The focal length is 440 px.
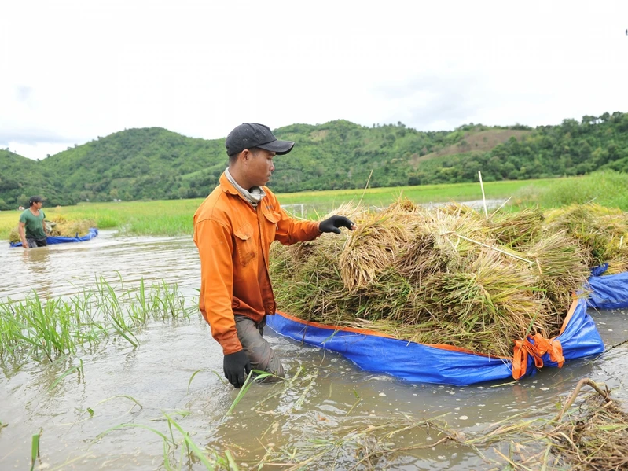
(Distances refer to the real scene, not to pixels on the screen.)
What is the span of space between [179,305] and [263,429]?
2.82 meters

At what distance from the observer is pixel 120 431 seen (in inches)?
94.7

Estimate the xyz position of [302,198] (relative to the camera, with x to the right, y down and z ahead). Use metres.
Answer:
(-0.69, -2.19, 26.25)

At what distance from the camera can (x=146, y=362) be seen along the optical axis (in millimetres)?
3361

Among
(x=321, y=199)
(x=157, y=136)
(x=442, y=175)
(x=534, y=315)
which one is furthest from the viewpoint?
(x=157, y=136)

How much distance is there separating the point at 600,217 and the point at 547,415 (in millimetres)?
3546

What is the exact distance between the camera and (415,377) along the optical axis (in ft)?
8.86

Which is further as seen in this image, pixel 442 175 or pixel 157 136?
pixel 157 136

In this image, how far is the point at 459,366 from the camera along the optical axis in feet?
8.43

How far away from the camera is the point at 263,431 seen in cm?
230

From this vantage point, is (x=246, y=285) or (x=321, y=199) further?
(x=321, y=199)

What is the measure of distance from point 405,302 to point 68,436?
6.87 feet

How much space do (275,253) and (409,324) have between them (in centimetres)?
153

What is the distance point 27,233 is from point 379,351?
10714 millimetres

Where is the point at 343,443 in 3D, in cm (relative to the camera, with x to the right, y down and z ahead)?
(13, 95, 203)

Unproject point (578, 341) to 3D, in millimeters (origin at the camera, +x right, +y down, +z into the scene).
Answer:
(1675, 671, 2753)

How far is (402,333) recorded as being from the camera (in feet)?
9.39

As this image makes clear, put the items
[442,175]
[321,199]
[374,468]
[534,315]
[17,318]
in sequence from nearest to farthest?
[374,468] → [534,315] → [17,318] → [321,199] → [442,175]

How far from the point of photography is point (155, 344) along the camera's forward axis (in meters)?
3.75

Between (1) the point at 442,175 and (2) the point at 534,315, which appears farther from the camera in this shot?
(1) the point at 442,175

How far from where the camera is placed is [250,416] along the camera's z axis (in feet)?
8.11

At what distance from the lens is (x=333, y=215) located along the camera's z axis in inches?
132

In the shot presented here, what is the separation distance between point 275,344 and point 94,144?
7667 centimetres
